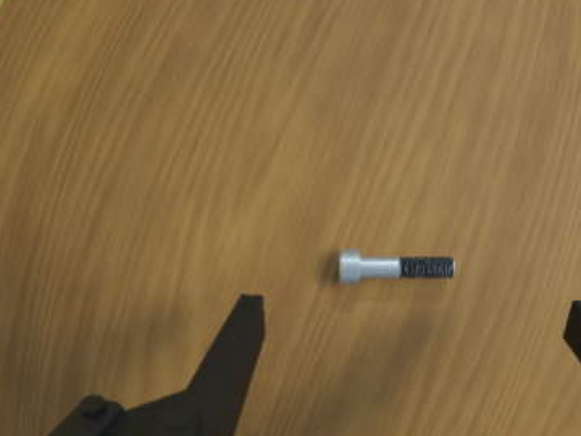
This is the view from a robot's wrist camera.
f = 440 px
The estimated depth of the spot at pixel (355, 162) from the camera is 15.5cm.
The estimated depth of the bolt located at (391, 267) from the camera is 14.1cm.
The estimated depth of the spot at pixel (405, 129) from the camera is 15.3cm.
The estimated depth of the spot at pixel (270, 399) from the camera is 15.5cm.
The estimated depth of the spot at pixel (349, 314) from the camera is 15.2cm.
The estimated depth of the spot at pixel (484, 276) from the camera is 14.6cm.
